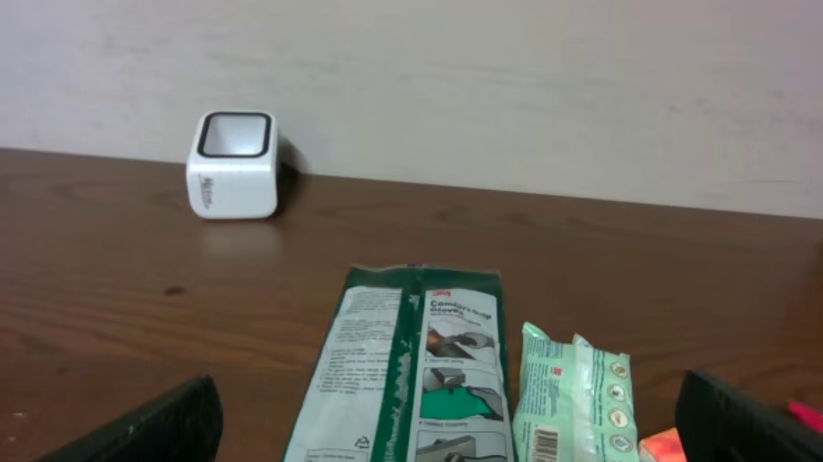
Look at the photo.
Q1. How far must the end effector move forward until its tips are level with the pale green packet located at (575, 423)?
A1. 136 millimetres

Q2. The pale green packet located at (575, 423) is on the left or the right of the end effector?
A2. right

